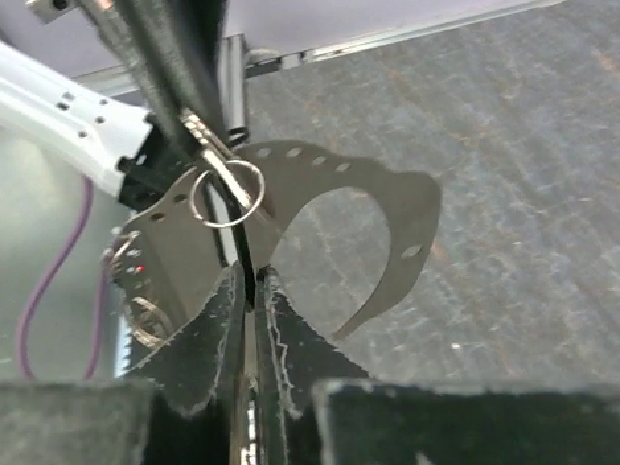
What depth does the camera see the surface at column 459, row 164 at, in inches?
21.8 in
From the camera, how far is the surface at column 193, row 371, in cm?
8.1 cm
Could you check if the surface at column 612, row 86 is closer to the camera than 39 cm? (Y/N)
N
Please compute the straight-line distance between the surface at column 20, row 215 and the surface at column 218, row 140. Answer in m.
0.579 m
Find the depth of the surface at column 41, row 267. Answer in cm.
58.3 cm
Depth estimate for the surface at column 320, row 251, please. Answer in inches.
20.9 in
